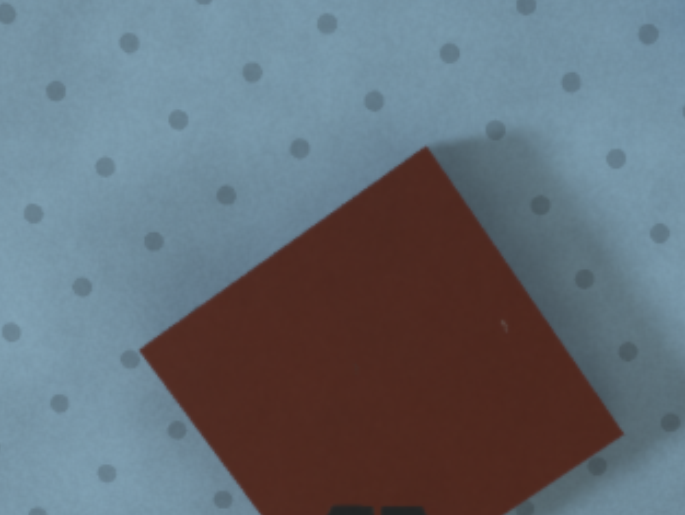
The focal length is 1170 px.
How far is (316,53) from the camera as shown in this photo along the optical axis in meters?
0.21

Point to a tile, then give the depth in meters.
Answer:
(384, 371), 0.208 meters

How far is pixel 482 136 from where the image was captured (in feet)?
0.70

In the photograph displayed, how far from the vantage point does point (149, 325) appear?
0.22 m

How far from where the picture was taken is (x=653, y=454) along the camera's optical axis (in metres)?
0.22

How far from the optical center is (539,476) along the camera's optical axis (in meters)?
0.21

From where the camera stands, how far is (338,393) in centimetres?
20.9

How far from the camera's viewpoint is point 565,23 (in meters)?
0.21

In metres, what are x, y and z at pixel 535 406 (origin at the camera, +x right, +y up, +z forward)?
(0.035, -0.027, 0.208)

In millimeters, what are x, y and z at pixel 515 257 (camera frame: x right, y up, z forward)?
(32, 0, 216)

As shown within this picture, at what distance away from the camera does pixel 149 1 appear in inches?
8.45
